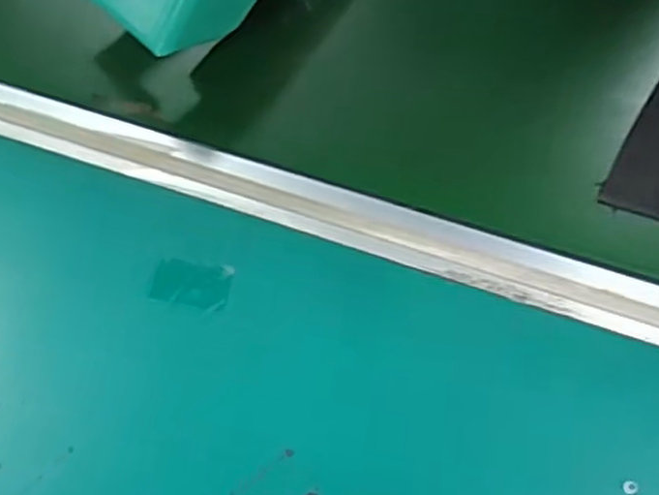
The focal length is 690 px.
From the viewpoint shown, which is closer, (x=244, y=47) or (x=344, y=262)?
(x=344, y=262)

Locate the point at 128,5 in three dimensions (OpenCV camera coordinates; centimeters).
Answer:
(-12.3, -14.7, 40.4)

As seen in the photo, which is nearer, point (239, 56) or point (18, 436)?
point (18, 436)

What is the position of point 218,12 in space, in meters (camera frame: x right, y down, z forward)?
(-0.069, -0.144, 0.412)

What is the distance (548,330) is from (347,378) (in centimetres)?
10.2

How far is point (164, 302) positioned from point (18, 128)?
149 mm

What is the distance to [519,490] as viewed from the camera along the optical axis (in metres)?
0.329

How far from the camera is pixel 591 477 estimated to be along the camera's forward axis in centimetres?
32.6

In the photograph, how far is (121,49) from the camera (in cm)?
42.6

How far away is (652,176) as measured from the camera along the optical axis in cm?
23.7

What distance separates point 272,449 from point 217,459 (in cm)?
2.7

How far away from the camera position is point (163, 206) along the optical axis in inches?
14.41

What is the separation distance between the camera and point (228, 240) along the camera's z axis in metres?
0.360

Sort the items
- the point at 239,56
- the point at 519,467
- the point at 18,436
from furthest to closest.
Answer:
the point at 239,56 > the point at 519,467 > the point at 18,436

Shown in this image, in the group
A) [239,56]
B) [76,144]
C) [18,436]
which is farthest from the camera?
[239,56]

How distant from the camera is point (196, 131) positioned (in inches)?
15.99

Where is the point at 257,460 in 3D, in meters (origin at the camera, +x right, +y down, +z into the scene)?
(-0.035, 0.100, 0.327)

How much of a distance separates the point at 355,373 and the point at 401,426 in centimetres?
3.3

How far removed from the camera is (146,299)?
0.338 m

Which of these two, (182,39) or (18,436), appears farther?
(182,39)

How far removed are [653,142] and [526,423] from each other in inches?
6.26

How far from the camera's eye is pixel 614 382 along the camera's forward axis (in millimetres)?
340

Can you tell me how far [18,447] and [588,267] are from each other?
298mm
